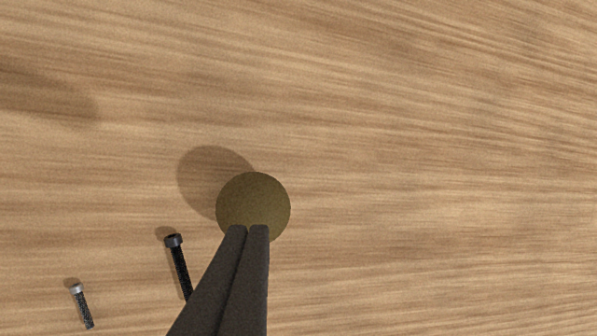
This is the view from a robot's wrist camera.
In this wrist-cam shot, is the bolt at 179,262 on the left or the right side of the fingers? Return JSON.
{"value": "left"}
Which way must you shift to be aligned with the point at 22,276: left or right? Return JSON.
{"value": "left"}
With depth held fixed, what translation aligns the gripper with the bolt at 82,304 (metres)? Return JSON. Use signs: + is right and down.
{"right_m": -0.090, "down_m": 0.053}
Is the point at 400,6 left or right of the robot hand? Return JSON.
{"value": "right"}
